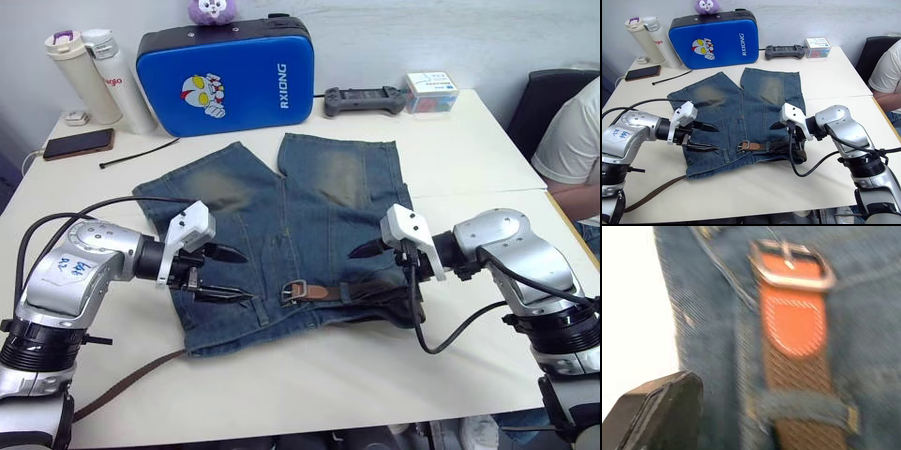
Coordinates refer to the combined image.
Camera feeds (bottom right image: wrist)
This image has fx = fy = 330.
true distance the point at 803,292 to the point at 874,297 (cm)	3.6
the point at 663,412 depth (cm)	7.4
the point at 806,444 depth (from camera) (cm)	10.6
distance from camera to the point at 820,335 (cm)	12.7
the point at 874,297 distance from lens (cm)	14.6
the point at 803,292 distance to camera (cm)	13.6
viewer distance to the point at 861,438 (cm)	12.0
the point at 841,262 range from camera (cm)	15.6
